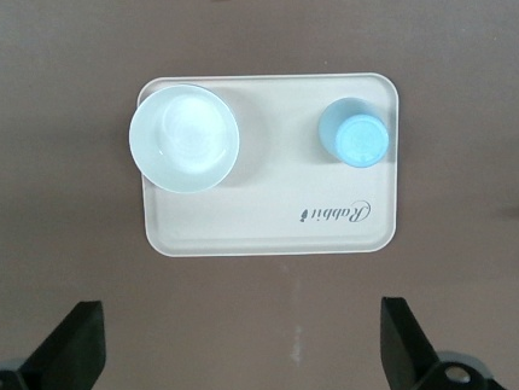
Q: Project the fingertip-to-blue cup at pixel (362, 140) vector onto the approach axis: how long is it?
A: 29.6cm
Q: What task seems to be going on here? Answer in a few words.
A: Arranging or clearing tableware
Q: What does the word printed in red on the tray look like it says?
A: The print on the tray isn't red but dark, and it looks like it says "Rabbit" upside down.
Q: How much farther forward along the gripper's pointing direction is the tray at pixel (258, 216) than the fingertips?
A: 41.0cm
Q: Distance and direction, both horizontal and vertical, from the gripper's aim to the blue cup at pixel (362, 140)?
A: right by 9.6cm, then up by 2.7cm
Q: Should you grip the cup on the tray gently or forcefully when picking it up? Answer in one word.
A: Gently
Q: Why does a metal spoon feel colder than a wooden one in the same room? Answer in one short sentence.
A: Metal conducts heat away from your skin faster than wood does.
